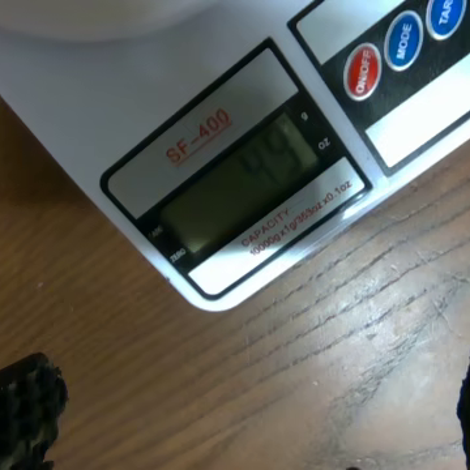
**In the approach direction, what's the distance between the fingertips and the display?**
5.8 cm from the fingertips.

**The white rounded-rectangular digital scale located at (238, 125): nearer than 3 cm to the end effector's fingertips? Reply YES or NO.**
NO.

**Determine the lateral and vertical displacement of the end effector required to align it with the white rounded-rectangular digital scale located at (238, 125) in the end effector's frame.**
The gripper should go 0.7 cm left and 4.5 cm up.

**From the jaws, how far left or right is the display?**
It comes to 0.3 cm left.

